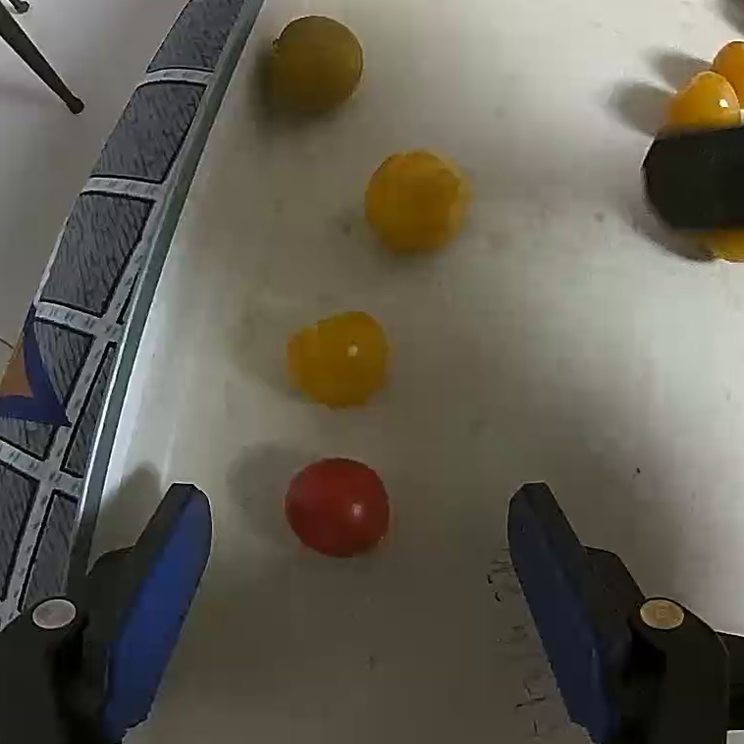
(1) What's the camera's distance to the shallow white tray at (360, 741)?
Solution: Around 11.7 cm.
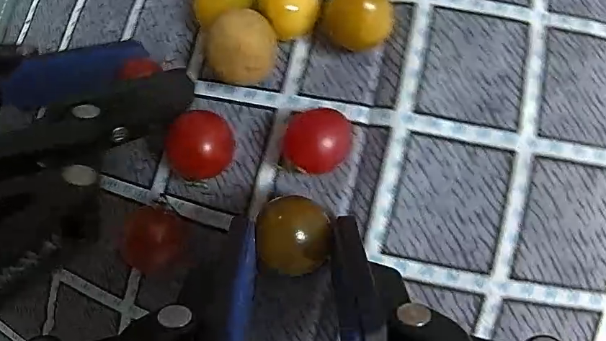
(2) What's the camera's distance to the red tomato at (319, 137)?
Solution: Around 12.5 cm.
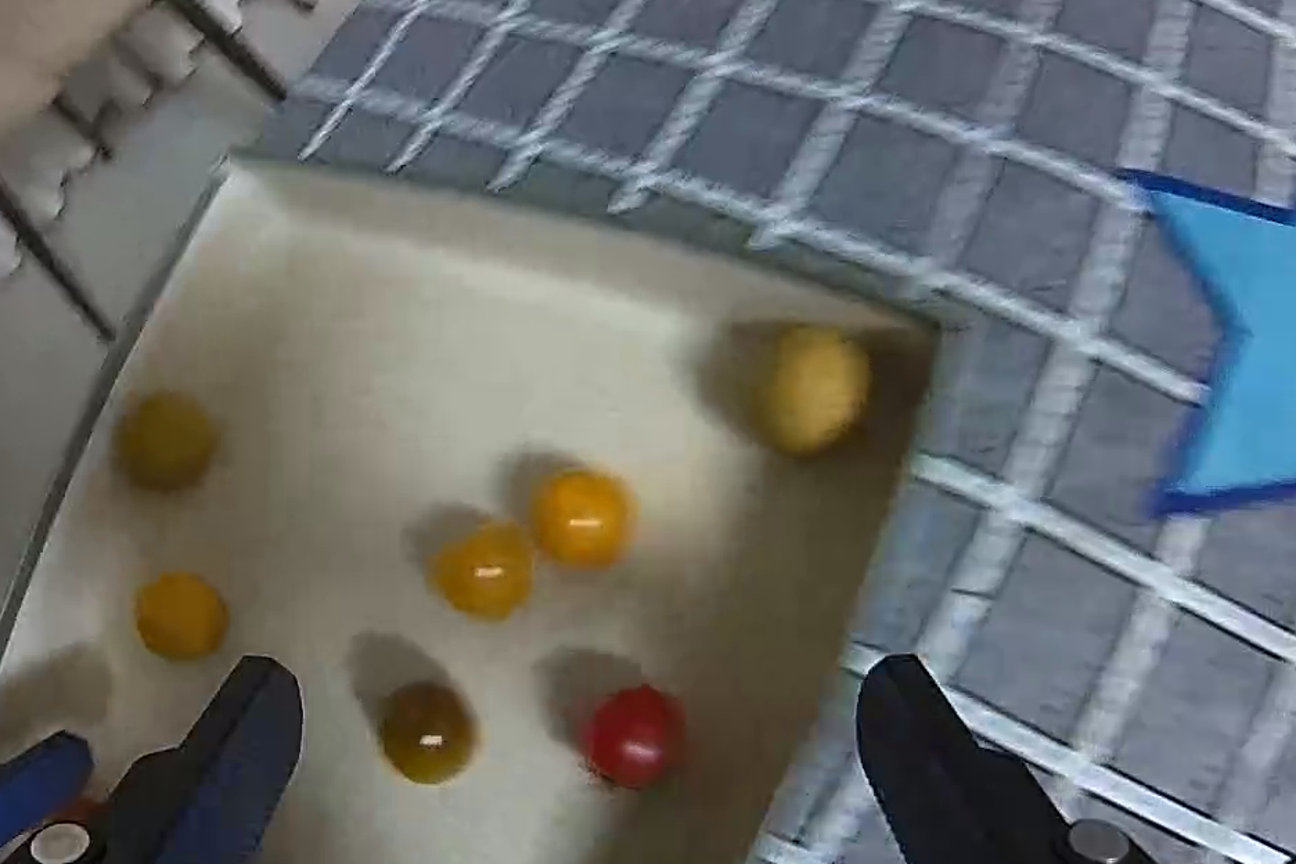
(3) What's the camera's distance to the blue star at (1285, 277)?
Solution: Around 15.1 cm.
